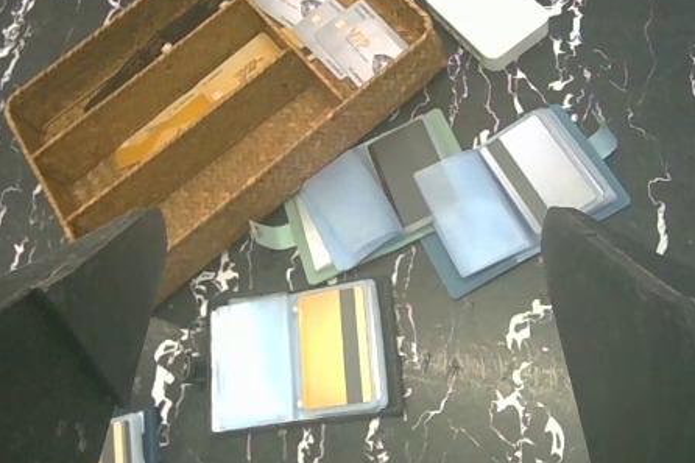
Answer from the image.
Q1. Planning a pinch grasp: is the yellow-orange credit card located at 334,314 narrower than the 100 mm finger gap? Reply YES or NO.
A1. YES

Q2. What's farther from the viewpoint: the wicker basket located at 242,155 or the yellow-orange credit card located at 334,314?
A2. It's the wicker basket.

Q3. The length of the yellow-orange credit card located at 334,314 is what?
A3. Roughly 85 mm at its longest.

